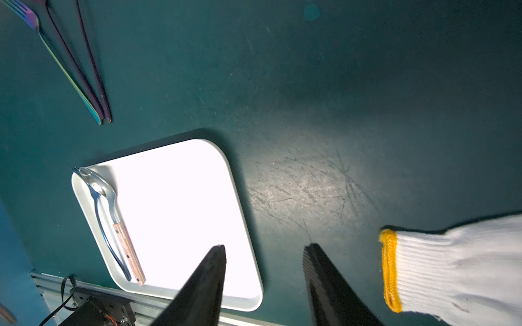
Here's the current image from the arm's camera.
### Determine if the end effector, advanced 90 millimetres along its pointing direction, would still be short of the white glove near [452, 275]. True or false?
False

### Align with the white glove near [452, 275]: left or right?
Right

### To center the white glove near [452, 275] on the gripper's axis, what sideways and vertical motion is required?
162 millimetres to the right and 67 millimetres down

